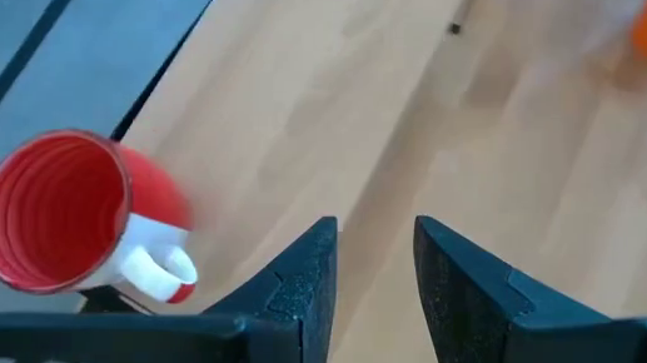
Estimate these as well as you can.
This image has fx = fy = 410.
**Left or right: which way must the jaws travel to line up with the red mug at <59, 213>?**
Left.

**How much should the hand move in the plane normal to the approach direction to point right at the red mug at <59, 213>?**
7.3 inches left, 2.5 inches down.

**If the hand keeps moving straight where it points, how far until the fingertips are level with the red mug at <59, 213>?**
5.1 inches.

